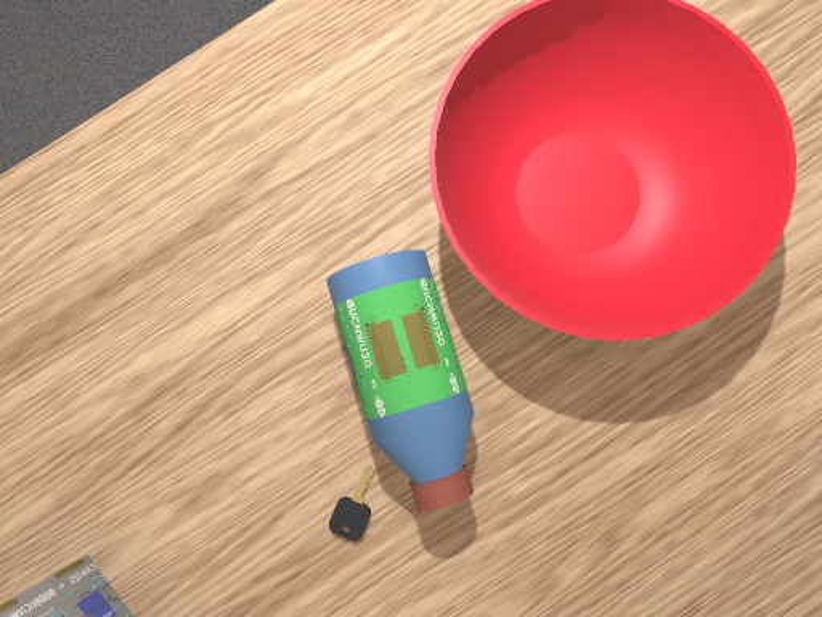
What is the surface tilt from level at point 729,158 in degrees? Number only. 56
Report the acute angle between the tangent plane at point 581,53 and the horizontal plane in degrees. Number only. 56
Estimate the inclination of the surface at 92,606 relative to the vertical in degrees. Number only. 0
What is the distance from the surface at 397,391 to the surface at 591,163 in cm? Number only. 17.4
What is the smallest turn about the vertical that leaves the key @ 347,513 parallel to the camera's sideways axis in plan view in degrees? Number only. 68
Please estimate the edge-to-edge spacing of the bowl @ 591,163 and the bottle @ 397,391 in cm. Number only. 1.8
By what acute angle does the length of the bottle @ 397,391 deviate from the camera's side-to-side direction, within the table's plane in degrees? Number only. 73
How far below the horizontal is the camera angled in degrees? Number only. 85
